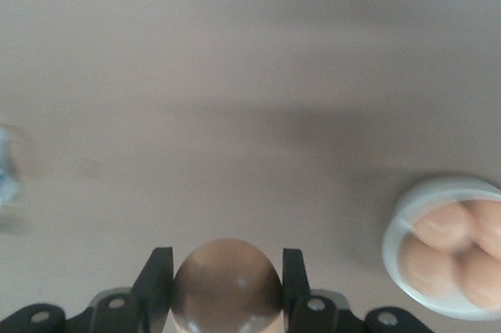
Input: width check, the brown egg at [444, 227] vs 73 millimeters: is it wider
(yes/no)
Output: No.
